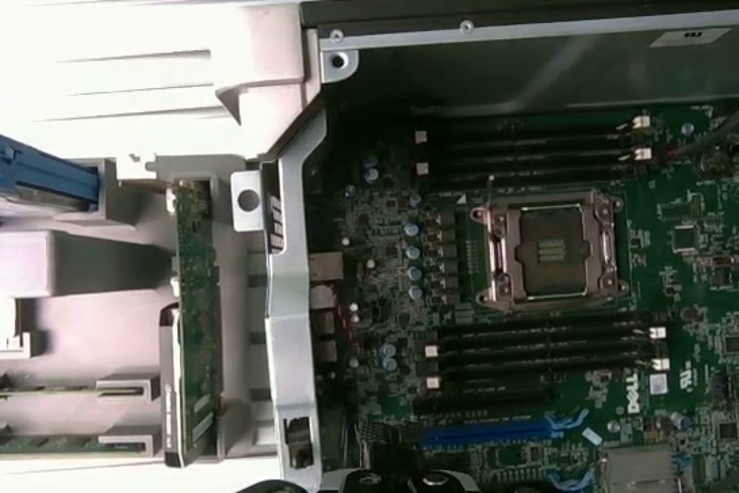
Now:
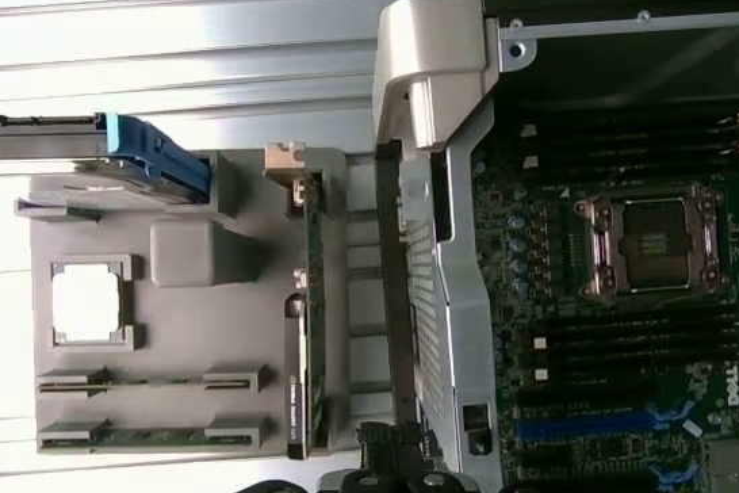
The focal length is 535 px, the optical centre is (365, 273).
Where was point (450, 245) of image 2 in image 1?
[281, 257]
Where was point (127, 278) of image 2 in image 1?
hidden
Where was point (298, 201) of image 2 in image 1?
[170, 210]
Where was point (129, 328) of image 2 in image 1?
[26, 335]
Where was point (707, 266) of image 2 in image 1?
[604, 273]
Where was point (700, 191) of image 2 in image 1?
[598, 197]
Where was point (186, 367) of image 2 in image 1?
[85, 374]
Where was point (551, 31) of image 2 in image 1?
[374, 42]
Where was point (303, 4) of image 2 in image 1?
[205, 11]
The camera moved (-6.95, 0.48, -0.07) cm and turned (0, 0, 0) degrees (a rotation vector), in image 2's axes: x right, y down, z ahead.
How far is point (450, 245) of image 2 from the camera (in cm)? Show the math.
Same point in image 1: (281, 257)
Lens distortion: small
Corrected for the turn = (281, 257) rotated by (0, 0, 0) degrees = (281, 257)
Disparity in x = 281 − 450 = -169 px
Pixels from centre = 281 − 365 = -84 px
Depth = (focal length × move right − pixels from centre × move ahead) / disparity = (535 × (-6.95) − (-84) × (-0.07)) / (-169) = (-3718.25 − 5.88) / (-169) = -3724.13 / (-169) = 22.0 cm
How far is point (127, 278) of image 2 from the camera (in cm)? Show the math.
Same point in image 1: hidden, so can't triangulate
Estimated depth ≈ 35.1 cm
